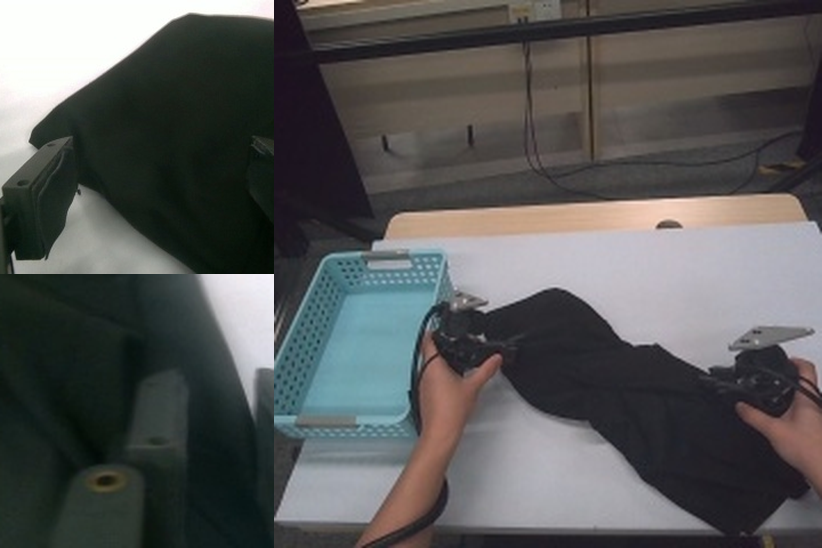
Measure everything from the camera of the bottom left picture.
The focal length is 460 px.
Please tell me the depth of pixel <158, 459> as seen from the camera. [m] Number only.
0.076

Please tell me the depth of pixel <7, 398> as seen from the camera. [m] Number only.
0.162

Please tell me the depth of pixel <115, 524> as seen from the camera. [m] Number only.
0.062

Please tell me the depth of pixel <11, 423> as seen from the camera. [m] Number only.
0.157

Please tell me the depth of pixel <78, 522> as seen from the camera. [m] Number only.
0.064

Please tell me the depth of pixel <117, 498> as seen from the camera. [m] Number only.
0.068

